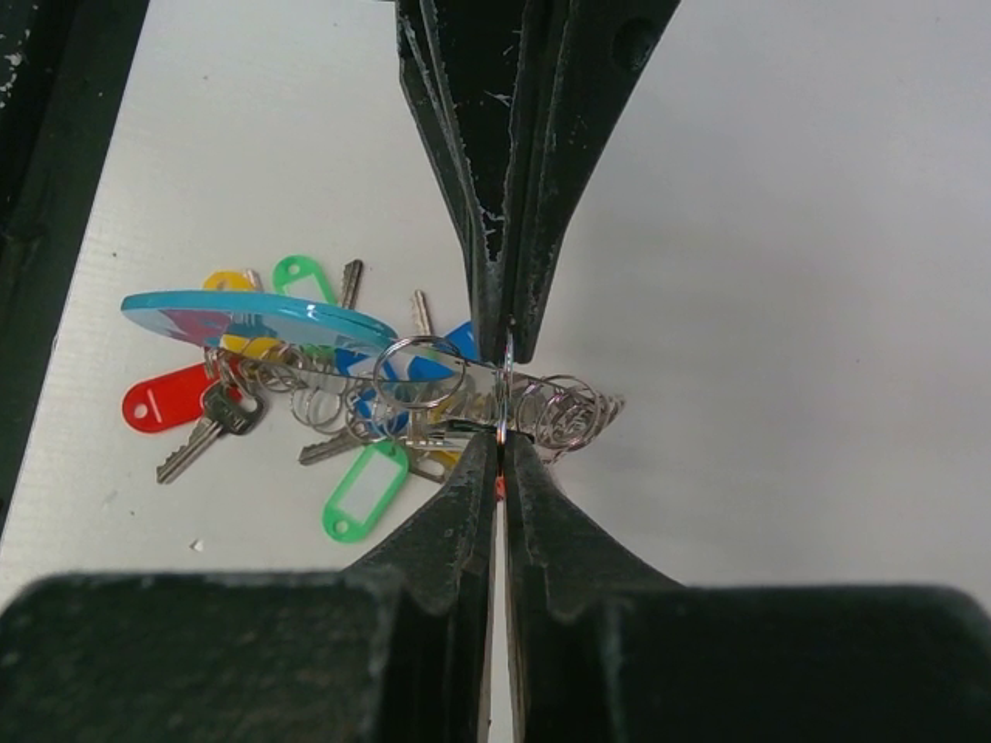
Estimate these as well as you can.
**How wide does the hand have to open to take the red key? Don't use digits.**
Twenty-two millimetres.

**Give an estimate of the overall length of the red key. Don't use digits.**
Thirty-five millimetres.

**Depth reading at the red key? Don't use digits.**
Two hundred seventy-nine millimetres.

